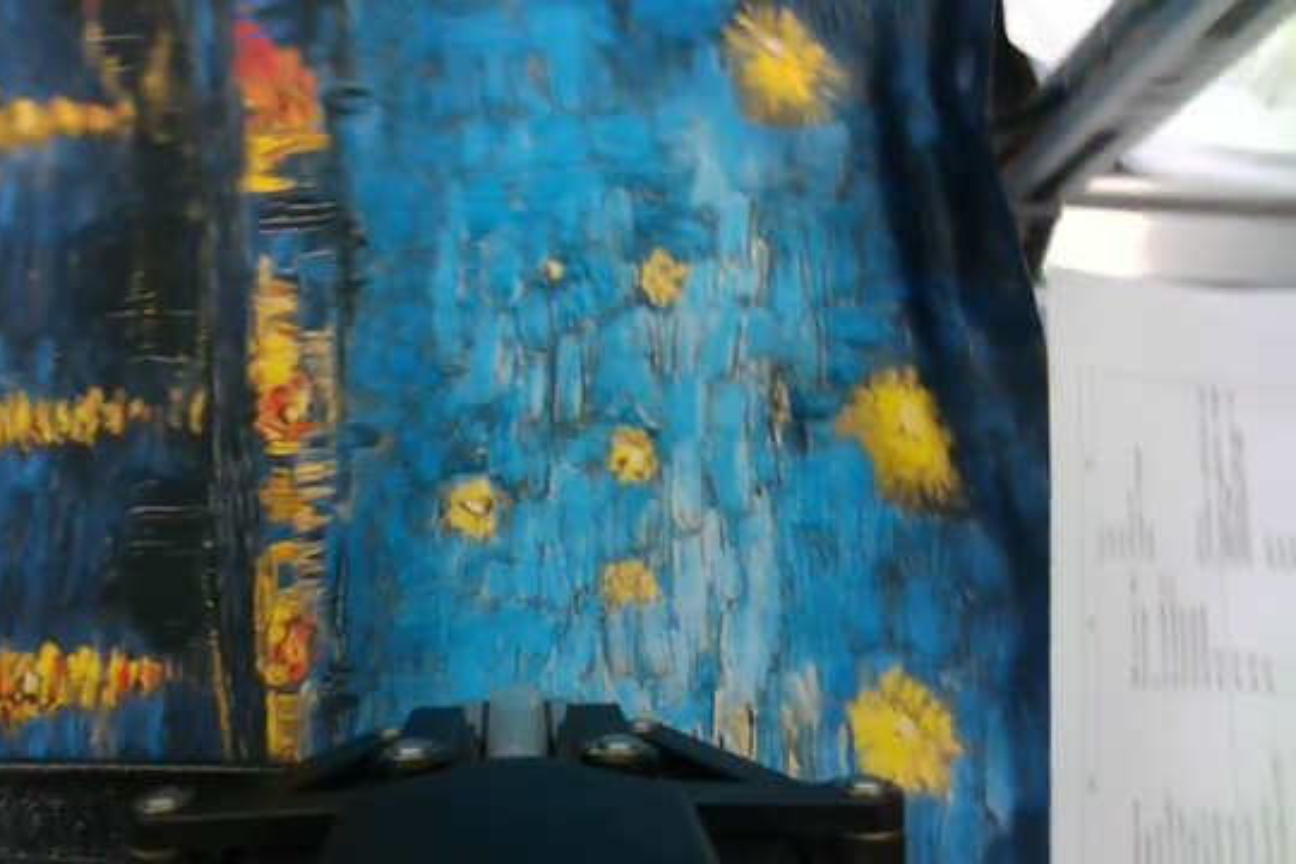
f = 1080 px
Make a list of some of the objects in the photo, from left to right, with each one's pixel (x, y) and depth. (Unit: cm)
- metal bar: [1119, 190]; 49.1 cm
- metal bar: [1143, 61]; 34.3 cm
- white printed paper: [1174, 406]; 46.1 cm

